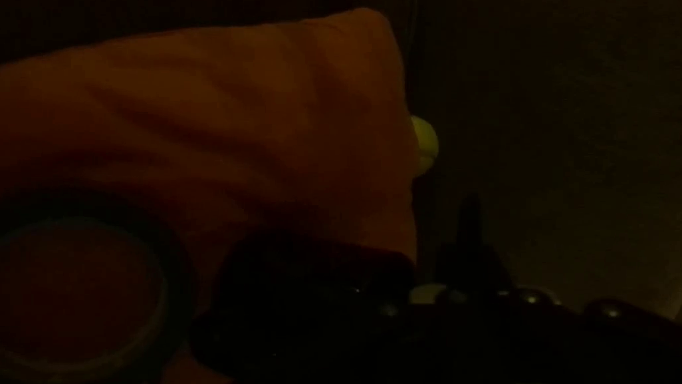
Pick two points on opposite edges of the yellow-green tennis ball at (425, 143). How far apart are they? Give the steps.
Real size ≈ 4.5 cm
Opposite edges: (424, 120), (428, 169)
Size in the image = √((428 − 424)² + (169 − 120)²) = 49 px
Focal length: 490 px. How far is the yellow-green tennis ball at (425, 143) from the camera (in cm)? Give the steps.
Distance = focal length × real size ÷ size in the image = 490 × 4.5 ÷ 49 = 45.0 cm
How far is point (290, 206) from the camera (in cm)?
29.6
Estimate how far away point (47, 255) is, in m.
0.226
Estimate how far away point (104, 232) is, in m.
0.233
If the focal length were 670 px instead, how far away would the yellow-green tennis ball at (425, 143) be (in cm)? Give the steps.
Distance = focal length × real size ÷ size in the image = 670 × 4.5 ÷ 49 = 61.5 cm
